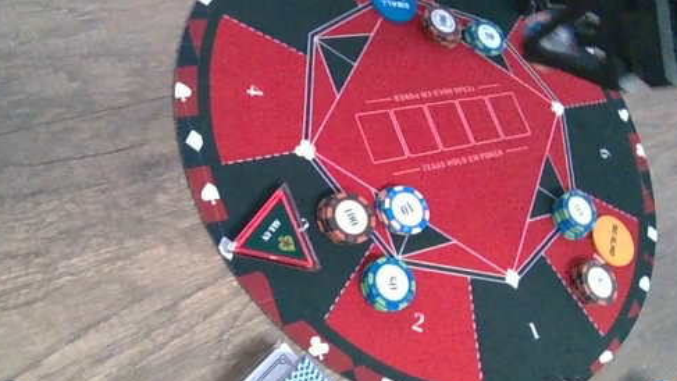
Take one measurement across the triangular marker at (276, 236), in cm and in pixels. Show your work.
Real span ≈ 5.2 cm
Edges: (238, 254), (301, 226)
Span in the image = √((301 − 238)² + (254 − 226)²) = 69 px
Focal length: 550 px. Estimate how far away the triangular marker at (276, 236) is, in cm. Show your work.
Depth = focal length × real span ÷ span in the image = 550 × 5.2 ÷ 69 = 41.4 cm
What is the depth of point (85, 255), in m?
0.35
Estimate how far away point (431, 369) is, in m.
0.41
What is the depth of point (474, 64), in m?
0.53
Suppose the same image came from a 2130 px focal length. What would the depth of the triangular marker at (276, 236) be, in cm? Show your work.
Depth = focal length × real span ÷ span in the image = 2130 × 5.2 ÷ 69 = 160.5 cm
